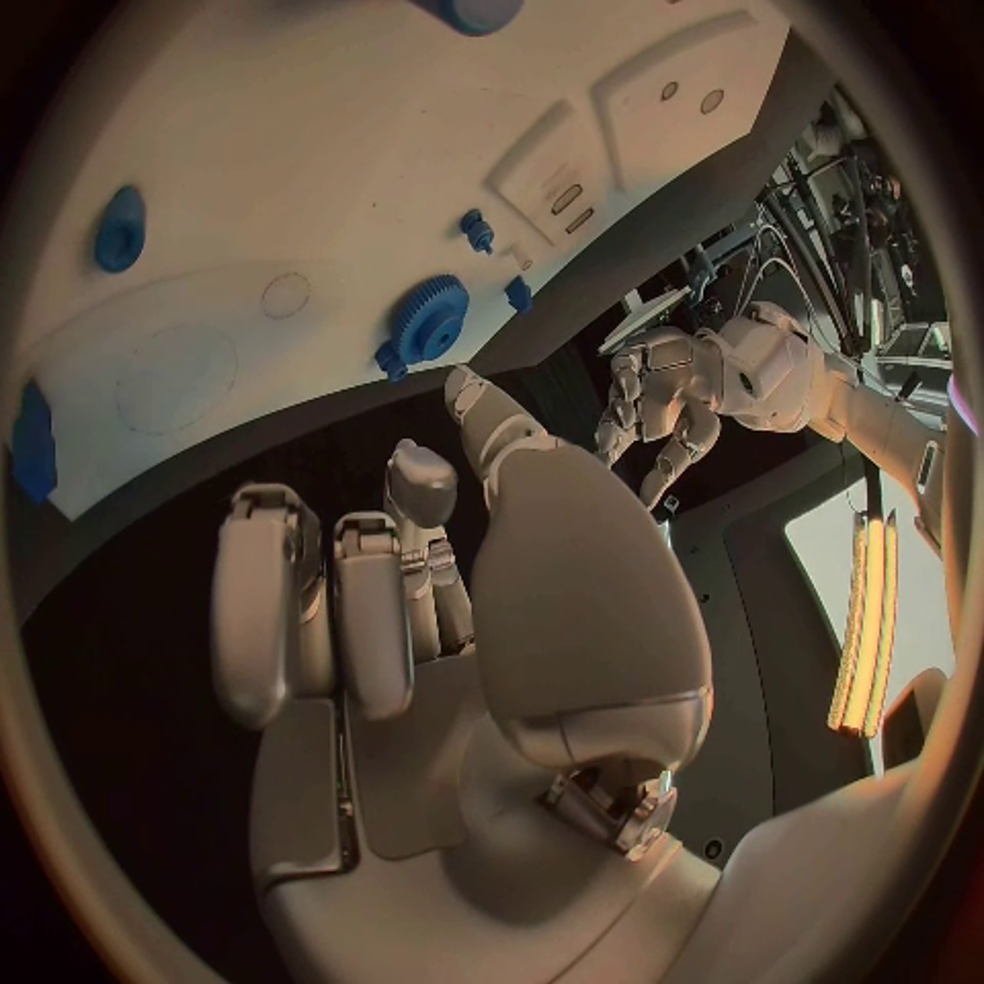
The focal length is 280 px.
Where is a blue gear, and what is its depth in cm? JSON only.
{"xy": [429, 322], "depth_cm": 17.0}
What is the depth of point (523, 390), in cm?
137.3
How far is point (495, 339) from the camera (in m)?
0.354
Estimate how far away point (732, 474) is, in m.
2.071
